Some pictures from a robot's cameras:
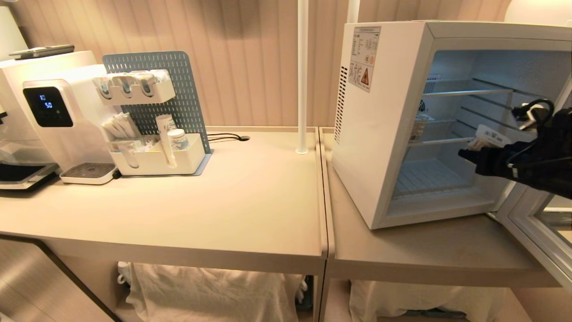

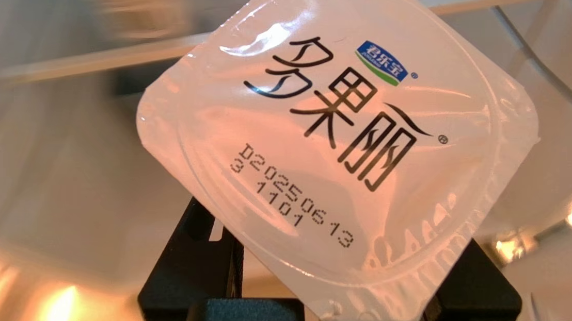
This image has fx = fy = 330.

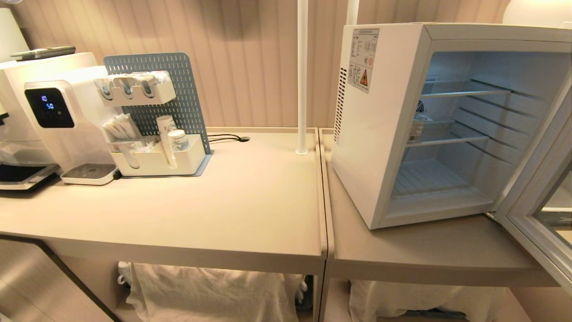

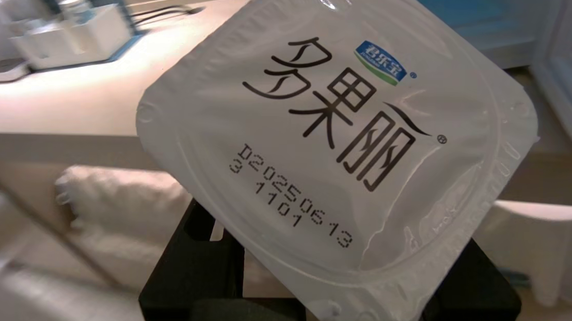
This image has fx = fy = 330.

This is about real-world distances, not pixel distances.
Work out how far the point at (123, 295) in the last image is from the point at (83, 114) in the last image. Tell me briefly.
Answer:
Close to 102.8cm.
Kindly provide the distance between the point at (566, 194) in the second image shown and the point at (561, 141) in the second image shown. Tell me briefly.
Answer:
It comes to 3.3cm.
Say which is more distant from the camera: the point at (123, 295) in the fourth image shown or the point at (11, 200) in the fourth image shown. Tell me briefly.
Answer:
It's the point at (123, 295) in the fourth image shown.
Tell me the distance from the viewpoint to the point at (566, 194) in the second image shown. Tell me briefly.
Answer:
Close to 19.3cm.
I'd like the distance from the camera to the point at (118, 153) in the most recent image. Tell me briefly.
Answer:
About 63.0cm from the camera.
